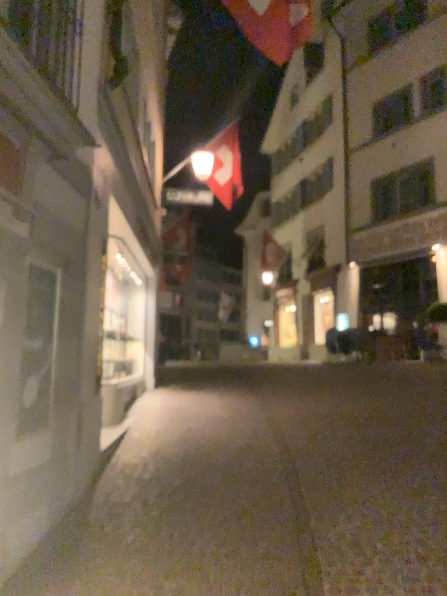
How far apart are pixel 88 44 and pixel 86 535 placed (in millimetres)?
3480

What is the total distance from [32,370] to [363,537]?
7.96 ft

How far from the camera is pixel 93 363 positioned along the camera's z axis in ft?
13.9

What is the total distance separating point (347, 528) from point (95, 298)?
263cm

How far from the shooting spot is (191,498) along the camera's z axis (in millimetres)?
3975

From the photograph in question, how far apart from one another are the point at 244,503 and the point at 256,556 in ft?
2.57

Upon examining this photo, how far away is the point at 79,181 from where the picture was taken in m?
3.79

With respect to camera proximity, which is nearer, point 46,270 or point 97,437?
point 46,270

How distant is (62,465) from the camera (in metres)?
3.57

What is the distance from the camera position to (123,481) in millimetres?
4285

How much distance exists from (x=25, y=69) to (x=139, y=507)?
3.02m

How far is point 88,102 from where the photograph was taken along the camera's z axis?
12.5 ft

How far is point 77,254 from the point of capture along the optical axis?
378cm

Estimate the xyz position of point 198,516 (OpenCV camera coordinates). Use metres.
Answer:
(-0.18, 1.63, 3.65)

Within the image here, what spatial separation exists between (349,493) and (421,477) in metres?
0.74

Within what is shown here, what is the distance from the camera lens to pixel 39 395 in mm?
3197

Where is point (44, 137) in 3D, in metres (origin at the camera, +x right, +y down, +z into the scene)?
(-1.01, -0.87, 2.86)

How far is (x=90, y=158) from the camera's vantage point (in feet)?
12.9

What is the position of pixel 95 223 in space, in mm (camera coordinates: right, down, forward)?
(-1050, -562, 4172)
